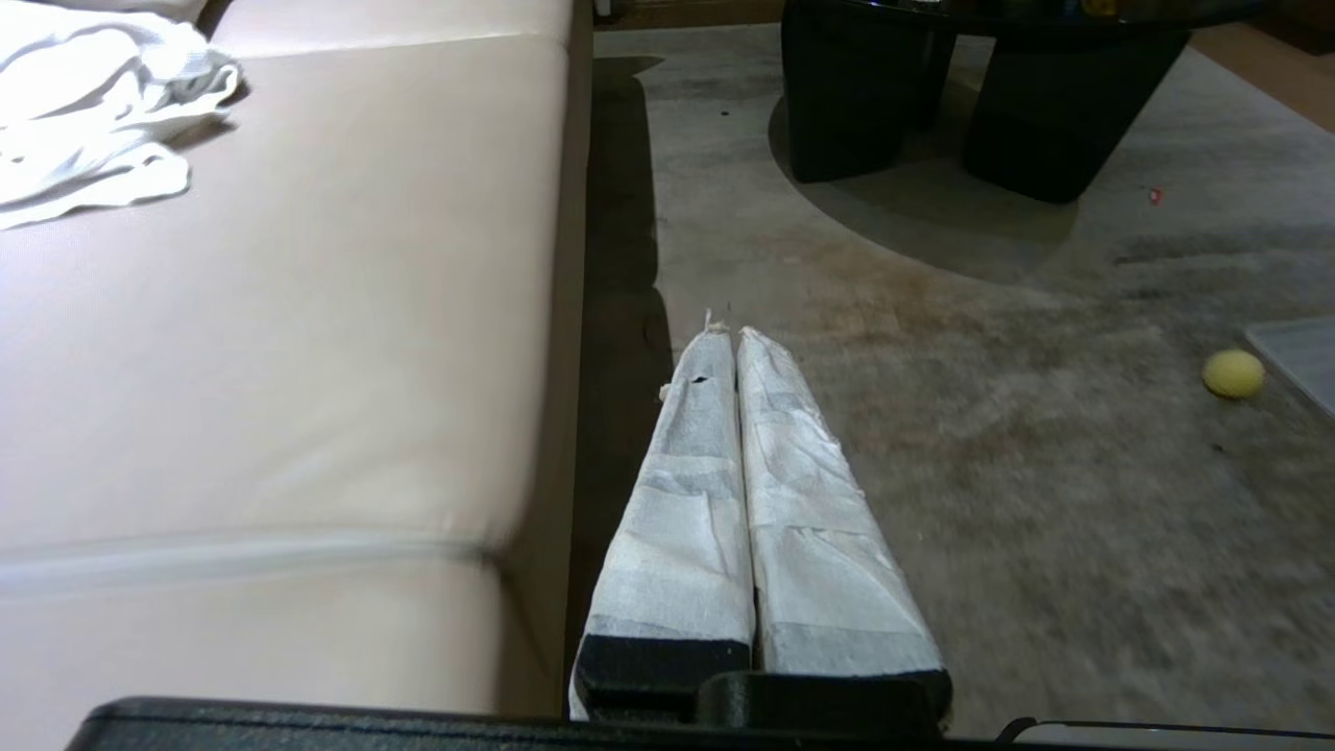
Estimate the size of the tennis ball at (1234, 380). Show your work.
Actual span ≈ 7.2 cm
Opposite edges: (1234, 348), (1234, 400)
Span in the image = 400 - 348 = 52 px
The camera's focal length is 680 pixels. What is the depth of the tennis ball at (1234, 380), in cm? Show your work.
Distance from the camera = focal length * actual span / span in the image = 680 * 7.2 / 52 = 94.2 cm
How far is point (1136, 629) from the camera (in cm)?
74.2
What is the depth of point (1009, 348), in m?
1.04
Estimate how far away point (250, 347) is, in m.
0.46
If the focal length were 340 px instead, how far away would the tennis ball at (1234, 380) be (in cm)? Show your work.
Distance from the camera = focal length * actual span / span in the image = 340 * 7.2 / 52 = 47.1 cm
